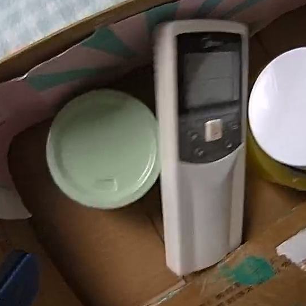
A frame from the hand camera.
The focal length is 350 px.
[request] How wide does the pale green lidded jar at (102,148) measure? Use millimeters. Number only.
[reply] 66
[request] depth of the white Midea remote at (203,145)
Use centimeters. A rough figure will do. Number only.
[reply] 20
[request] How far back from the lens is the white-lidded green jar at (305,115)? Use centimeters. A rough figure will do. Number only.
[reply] 18
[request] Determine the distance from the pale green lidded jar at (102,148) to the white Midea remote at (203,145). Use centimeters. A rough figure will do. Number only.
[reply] 6
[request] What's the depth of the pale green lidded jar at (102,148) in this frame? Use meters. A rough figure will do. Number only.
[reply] 0.20
